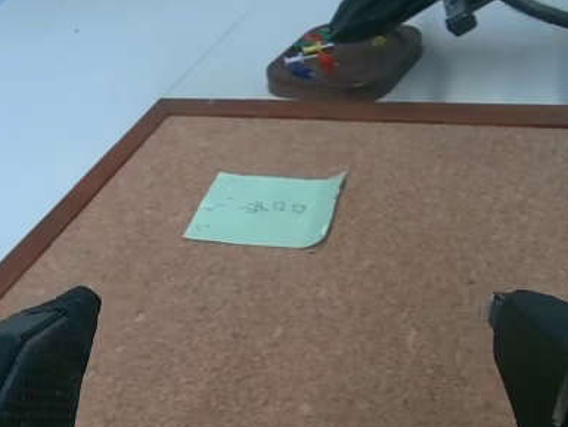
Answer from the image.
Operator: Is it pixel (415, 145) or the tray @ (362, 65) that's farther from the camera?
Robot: It's the tray @ (362, 65).
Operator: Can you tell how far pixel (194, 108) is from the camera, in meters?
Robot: 0.38 m, roughly.
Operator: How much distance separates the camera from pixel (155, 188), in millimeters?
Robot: It's roughly 315 mm from the lens.
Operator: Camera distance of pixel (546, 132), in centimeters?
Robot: That's 29 cm.
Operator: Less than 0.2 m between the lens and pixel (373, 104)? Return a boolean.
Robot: false
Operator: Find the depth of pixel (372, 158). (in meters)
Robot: 0.30 m or so.
